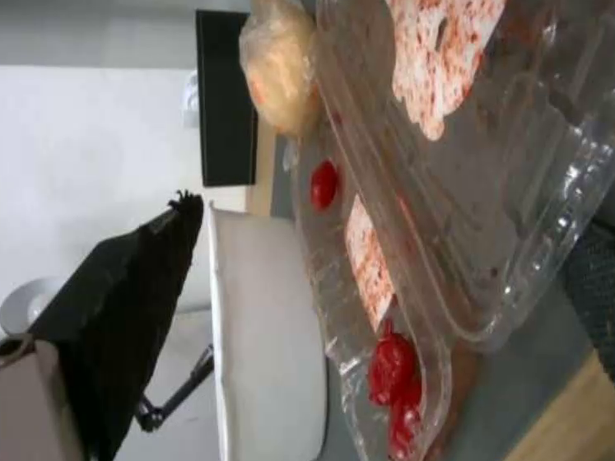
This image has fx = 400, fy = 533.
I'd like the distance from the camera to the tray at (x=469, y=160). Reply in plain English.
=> From the lens, the tray at (x=469, y=160) is about 0.161 m away.
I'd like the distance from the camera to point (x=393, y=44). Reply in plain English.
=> From the lens, point (x=393, y=44) is about 0.214 m away.
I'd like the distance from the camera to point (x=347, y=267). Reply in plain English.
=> From the lens, point (x=347, y=267) is about 0.288 m away.
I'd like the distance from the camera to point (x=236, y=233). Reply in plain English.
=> From the lens, point (x=236, y=233) is about 0.383 m away.
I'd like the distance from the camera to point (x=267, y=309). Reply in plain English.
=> From the lens, point (x=267, y=309) is about 0.352 m away.
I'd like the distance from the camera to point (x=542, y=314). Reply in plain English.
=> From the lens, point (x=542, y=314) is about 0.135 m away.
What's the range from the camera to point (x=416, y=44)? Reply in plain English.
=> Point (x=416, y=44) has a depth from the camera of 0.185 m.
